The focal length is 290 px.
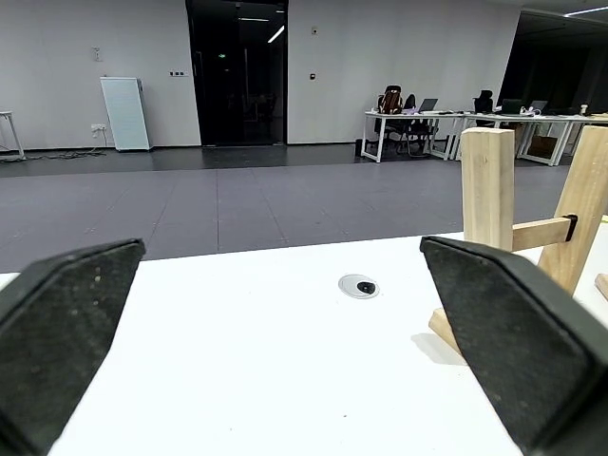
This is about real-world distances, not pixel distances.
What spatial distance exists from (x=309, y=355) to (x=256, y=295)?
0.426 ft

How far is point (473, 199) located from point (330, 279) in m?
0.243

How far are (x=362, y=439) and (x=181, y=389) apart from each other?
0.571 feet

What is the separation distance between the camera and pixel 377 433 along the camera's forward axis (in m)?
0.246

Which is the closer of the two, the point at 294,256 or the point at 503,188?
the point at 503,188

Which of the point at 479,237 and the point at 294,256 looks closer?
the point at 479,237

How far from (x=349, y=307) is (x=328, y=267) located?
0.354ft

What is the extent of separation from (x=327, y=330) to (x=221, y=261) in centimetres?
23.6

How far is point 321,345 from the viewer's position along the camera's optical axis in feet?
1.102

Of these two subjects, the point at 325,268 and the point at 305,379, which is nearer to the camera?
the point at 305,379

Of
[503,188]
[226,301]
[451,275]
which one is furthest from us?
[226,301]

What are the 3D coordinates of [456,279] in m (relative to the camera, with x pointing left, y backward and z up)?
(-0.043, -0.079, -0.011)

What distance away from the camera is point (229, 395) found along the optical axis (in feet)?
0.906

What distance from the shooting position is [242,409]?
0.264m

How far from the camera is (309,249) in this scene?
0.553m

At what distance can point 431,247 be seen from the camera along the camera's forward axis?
0.297 feet

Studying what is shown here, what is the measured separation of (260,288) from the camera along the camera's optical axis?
17.09 inches

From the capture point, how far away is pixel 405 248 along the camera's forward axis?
0.569 metres

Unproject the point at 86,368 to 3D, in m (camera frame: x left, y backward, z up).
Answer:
(0.053, -0.071, -0.031)

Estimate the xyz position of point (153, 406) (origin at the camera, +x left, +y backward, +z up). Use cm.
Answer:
(13.7, -26.6, -15.2)

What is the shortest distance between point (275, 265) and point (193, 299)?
146 millimetres

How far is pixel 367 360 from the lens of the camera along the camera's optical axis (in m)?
0.317

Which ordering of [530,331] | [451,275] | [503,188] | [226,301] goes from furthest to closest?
[226,301] > [503,188] > [451,275] > [530,331]
